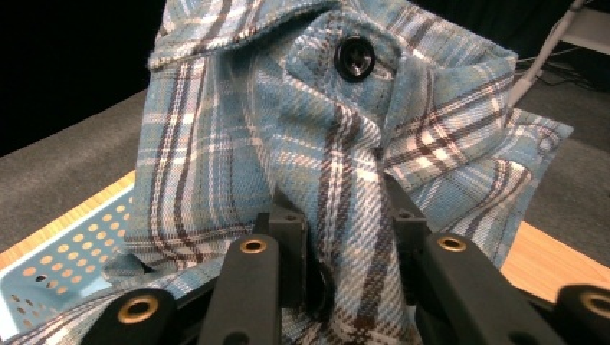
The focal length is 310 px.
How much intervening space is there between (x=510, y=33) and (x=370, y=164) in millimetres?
2166

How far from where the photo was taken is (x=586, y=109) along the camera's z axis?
1.552m

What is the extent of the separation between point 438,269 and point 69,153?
5.309 feet

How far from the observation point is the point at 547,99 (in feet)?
5.248

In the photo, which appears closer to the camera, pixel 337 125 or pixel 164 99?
pixel 337 125

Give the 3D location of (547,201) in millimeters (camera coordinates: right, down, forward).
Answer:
(946, 116, 1208)

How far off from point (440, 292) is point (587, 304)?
24 millimetres

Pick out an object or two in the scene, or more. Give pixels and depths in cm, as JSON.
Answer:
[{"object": "plaid shirt", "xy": [346, 144], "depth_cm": 8.4}]

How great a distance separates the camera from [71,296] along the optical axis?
32.6cm

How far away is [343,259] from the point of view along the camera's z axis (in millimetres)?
78

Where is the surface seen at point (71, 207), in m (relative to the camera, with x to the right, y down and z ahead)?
(-0.865, 0.132, 1.152)

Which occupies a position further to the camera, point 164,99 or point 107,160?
point 107,160

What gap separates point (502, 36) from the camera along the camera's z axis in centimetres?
178.0

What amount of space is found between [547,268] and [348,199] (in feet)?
1.337

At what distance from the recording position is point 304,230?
78 mm

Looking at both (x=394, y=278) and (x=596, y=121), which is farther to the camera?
(x=596, y=121)

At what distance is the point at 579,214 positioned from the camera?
1.171m

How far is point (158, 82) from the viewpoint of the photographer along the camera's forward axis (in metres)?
0.136
